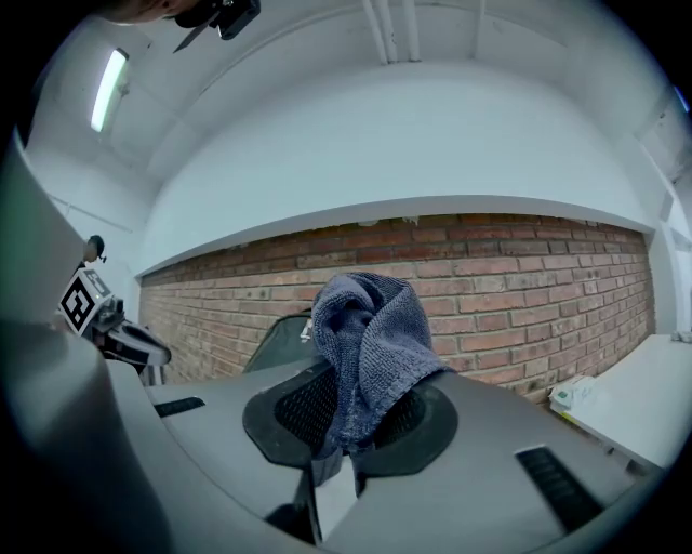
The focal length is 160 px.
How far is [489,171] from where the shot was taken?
1.121 ft

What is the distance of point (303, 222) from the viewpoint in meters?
0.521

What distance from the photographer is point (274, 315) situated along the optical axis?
1.948 feet

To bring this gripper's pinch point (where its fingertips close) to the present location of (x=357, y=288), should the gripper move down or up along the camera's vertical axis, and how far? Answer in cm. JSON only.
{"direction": "up", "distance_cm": 4.5}

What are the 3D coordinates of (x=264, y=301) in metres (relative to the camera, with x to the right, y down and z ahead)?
(-0.370, 0.108, 0.620)

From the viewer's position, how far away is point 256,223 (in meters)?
0.523

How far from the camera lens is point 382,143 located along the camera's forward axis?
44.3cm

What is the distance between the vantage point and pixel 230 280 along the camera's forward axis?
702 mm

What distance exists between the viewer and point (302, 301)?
1.885 ft

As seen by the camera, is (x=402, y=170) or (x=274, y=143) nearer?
(x=402, y=170)

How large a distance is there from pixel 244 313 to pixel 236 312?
6.4 cm

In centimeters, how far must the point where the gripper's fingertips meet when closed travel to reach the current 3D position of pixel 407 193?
42.3

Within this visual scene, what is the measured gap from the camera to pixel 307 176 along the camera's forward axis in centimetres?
49.3

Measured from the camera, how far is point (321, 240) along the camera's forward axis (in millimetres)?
602

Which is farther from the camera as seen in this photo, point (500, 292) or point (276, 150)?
point (276, 150)

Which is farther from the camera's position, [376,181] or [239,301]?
[239,301]

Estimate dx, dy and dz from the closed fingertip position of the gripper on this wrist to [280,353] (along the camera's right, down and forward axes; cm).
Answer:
(-19.3, 15.9, 29.1)

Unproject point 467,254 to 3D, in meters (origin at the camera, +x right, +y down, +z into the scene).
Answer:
(0.360, -0.065, 0.458)

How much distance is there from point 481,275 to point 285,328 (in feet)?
2.078

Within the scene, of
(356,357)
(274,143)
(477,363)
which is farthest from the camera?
(274,143)

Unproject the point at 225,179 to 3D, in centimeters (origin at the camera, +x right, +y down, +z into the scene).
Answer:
(-66.7, -49.8, 64.7)

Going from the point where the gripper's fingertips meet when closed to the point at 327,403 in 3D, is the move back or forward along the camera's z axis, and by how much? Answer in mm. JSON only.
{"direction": "back", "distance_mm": 24}

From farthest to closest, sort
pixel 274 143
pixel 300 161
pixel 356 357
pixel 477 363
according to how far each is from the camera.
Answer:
pixel 274 143, pixel 300 161, pixel 477 363, pixel 356 357

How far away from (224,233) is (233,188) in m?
0.231

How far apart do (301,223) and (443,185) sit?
450mm

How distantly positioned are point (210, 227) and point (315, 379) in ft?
2.946

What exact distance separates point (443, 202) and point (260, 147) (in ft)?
2.779
